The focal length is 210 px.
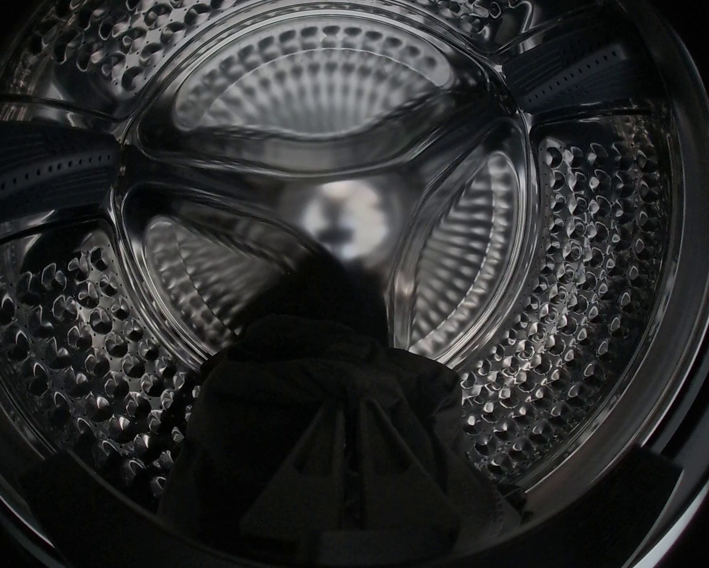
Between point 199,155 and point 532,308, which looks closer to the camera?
point 199,155

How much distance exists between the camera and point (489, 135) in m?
0.18

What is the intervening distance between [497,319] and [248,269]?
32.5cm

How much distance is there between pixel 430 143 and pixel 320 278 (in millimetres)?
156

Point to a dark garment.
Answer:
(274, 395)

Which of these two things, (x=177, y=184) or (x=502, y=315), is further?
(x=502, y=315)

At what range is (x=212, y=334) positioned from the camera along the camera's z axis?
206mm

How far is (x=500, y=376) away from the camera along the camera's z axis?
0.23 meters

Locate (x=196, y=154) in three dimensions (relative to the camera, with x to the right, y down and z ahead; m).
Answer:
(-0.139, -0.116, 0.136)

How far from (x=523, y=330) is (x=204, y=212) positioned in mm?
392

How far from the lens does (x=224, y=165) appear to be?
142 mm

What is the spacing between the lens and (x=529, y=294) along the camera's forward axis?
23.7 cm

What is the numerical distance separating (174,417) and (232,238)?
194 millimetres

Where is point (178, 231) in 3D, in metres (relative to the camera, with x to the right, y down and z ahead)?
(-0.174, -0.054, 0.164)

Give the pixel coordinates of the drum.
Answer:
[601, 243]

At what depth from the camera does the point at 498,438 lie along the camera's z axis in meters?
0.18

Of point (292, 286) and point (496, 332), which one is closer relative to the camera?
point (292, 286)

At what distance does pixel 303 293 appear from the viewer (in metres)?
0.18

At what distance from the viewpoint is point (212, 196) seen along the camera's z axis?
152 millimetres
